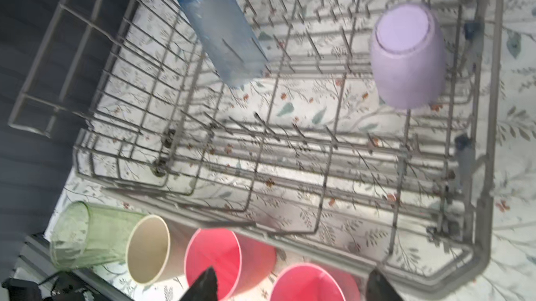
- A tool is carried from the beige cup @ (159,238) straight over to the lavender tumbler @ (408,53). Does it head left or right in the picture?
= right
- Which sideways error, left or right from the camera's view, does the lavender tumbler have when the gripper is the reference?
= right
- If two balls were rolled at equal speed straight from the camera, one to the lavender tumbler and one to the beige cup, which object would be hit later, the lavender tumbler or the beige cup?
= the beige cup
- If you push the beige cup sideways from its right side, as seen from the camera, does it move toward the gripper or away from the gripper?
= away from the gripper
